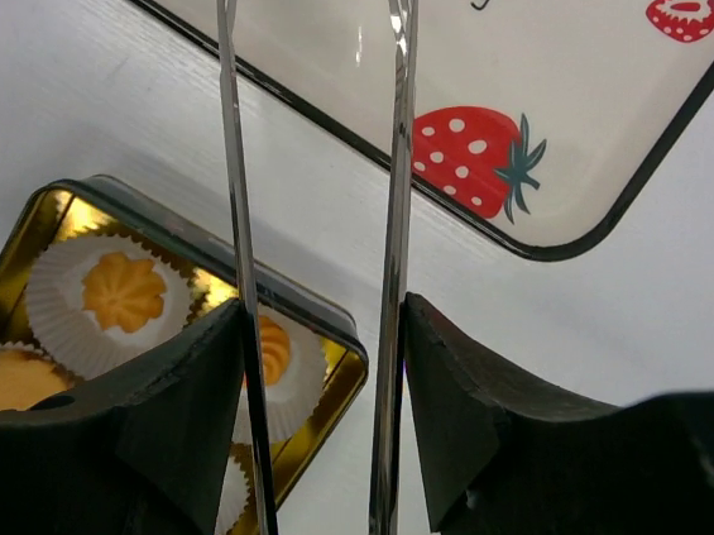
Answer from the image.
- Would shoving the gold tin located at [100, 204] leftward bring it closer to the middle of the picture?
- no
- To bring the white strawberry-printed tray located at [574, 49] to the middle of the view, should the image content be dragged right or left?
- left
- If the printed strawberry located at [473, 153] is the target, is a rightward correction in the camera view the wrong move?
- no
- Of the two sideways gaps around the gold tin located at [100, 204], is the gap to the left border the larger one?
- no
